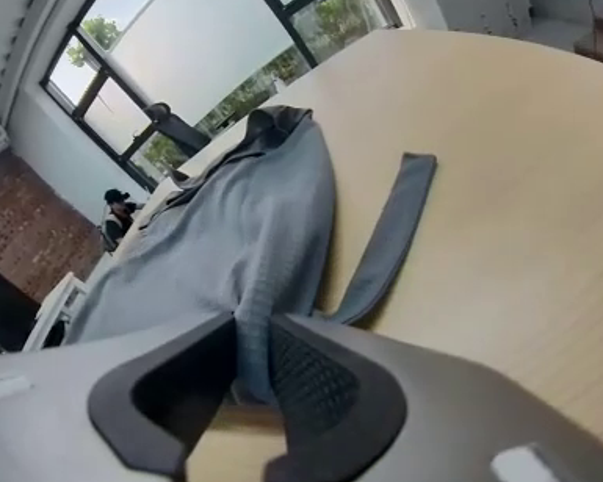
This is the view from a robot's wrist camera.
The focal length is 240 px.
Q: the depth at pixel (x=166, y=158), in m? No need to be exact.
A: 2.4 m.
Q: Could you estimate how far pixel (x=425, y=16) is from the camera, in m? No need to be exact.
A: 1.2 m.
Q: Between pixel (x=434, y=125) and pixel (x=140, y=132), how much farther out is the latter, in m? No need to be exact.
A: 1.9 m.
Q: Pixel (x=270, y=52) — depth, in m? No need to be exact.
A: 1.7 m.
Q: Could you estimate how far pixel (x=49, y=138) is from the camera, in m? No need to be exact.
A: 1.6 m.
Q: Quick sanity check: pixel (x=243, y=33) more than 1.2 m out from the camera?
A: Yes.
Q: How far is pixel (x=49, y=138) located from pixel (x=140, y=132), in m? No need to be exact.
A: 1.2 m.
